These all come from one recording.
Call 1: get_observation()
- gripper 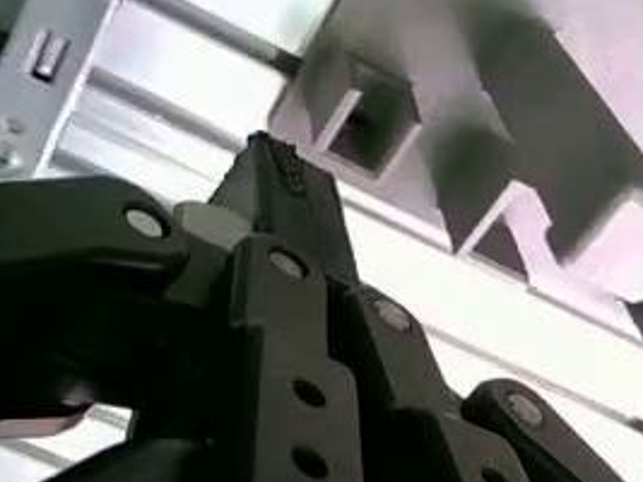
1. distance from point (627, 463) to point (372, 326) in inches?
About 15.8 inches.
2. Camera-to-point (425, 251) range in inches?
About 16.5 inches.
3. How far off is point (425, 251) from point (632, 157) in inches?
About 6.4 inches.
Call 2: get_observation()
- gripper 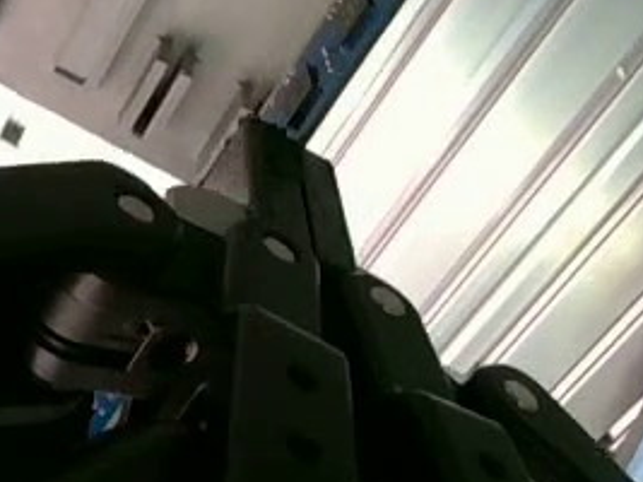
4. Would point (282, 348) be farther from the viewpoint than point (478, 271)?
No.
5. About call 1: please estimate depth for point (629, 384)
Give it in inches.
About 18.2 inches.
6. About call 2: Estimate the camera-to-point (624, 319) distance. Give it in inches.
About 17.6 inches.
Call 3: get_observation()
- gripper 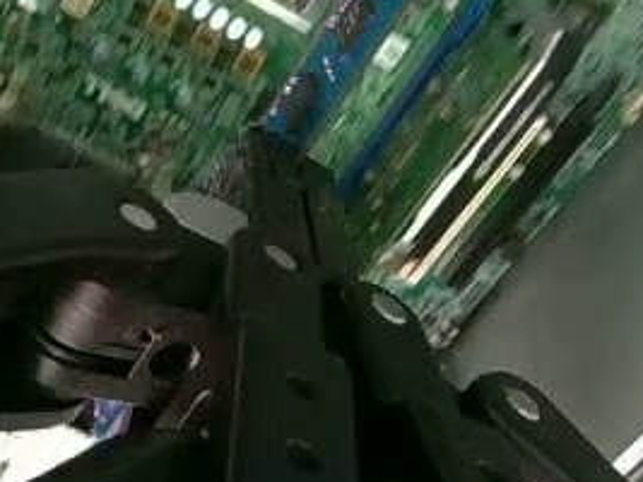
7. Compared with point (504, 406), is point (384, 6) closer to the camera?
No.
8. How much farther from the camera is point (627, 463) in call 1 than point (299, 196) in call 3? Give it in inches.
13.1 inches.
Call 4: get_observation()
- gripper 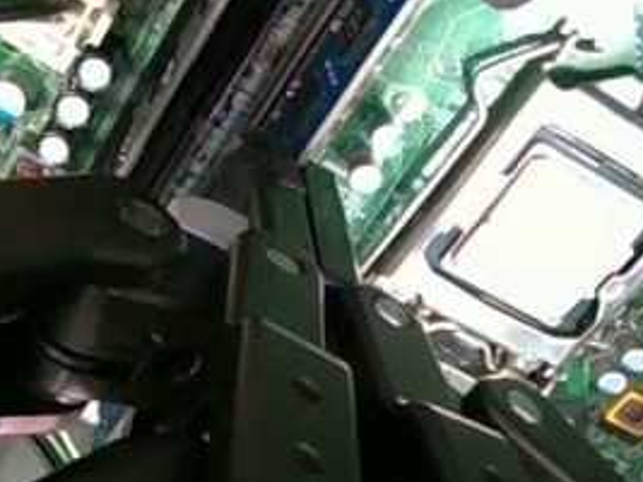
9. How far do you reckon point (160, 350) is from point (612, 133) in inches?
About 4.4 inches.
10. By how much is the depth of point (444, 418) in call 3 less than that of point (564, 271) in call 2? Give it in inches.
12.9 inches.
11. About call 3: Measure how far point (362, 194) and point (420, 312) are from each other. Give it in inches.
About 3.2 inches.
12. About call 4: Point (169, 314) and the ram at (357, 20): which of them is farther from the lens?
The ram at (357, 20).
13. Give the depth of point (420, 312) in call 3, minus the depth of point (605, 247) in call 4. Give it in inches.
8.9 inches.
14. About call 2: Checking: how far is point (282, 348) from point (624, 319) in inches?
About 14.7 inches.
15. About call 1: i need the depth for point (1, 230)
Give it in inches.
About 3.9 inches.
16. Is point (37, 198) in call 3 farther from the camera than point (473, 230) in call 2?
No.
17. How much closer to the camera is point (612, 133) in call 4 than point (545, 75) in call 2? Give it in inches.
7.8 inches.
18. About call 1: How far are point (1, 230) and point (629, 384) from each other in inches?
About 16.1 inches.
